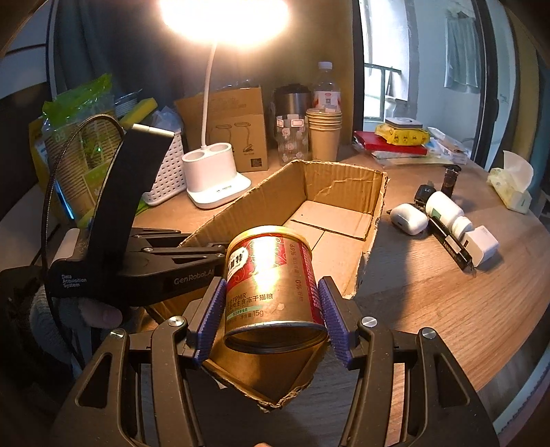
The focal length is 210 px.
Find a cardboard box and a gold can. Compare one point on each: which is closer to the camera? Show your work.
Cardboard box: pixel (235, 112), depth ≈ 34.2 cm
Gold can: pixel (274, 312), depth ≈ 8.5 cm
Compare the depths: 8.5 < 34.2
Closer: gold can
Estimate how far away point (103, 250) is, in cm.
8.4
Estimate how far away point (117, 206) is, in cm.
8.7
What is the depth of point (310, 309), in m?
0.09
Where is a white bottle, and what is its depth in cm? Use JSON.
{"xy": [325, 89], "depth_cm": 38.4}
